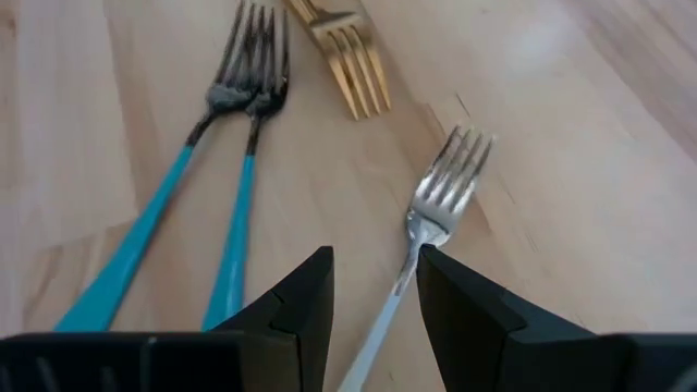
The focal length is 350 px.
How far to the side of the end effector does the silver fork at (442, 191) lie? Roughly 31 millimetres right.
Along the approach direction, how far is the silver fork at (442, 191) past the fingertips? Roughly 50 millimetres ahead of the tips.
